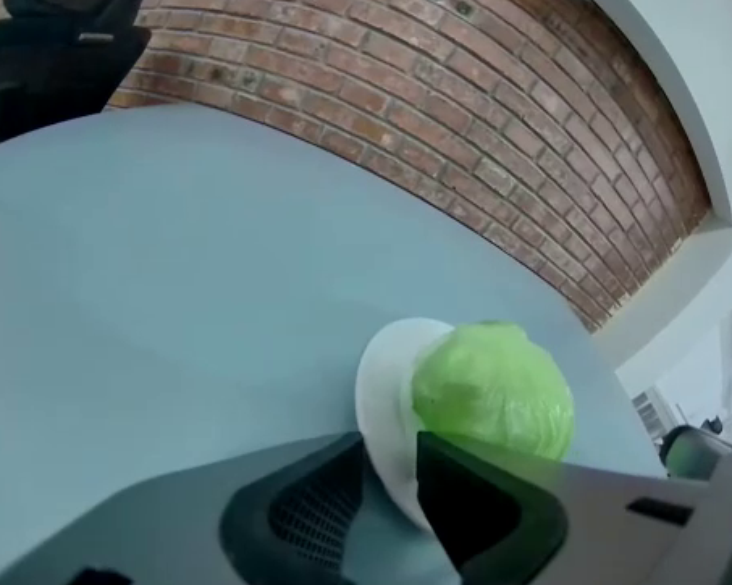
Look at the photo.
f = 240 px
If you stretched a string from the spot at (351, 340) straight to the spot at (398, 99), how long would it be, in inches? Approximately 21.8 in.
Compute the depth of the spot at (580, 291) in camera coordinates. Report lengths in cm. Approximately 65.0 cm.
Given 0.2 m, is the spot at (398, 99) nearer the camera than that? Nope.
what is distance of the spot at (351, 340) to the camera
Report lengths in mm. Approximately 148 mm.
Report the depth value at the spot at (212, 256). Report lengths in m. Approximately 0.151 m.
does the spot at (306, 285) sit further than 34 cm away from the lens Nope.
